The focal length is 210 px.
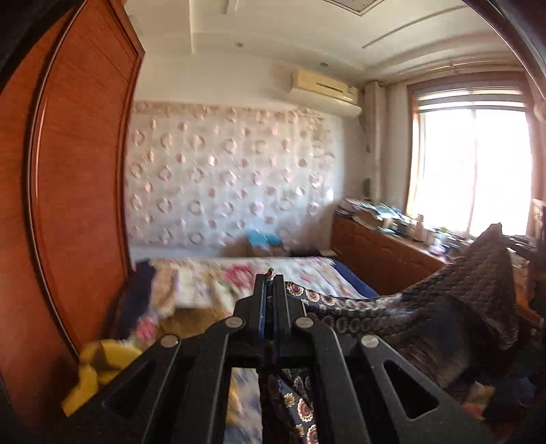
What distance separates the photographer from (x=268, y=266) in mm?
1521

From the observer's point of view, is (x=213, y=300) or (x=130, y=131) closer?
(x=213, y=300)

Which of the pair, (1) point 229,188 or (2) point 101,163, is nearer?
(2) point 101,163

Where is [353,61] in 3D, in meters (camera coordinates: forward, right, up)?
(1.681, 0.924, 1.876)

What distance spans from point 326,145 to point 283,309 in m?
2.48

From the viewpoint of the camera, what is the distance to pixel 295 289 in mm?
145

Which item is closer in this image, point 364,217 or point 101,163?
point 101,163

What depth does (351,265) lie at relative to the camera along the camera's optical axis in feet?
7.16

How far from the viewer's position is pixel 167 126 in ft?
5.67

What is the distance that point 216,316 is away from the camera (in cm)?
46.3

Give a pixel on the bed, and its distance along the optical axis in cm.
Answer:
[307,269], 154.0 cm

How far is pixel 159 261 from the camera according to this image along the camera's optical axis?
51.19 inches

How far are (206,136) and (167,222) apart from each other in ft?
3.14

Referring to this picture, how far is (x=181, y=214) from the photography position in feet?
6.58

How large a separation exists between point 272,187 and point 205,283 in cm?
134.9

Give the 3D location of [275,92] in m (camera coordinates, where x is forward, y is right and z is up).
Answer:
(1.958, 0.047, 1.471)

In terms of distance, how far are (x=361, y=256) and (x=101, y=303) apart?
2194 mm

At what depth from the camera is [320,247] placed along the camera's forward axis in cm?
257.4
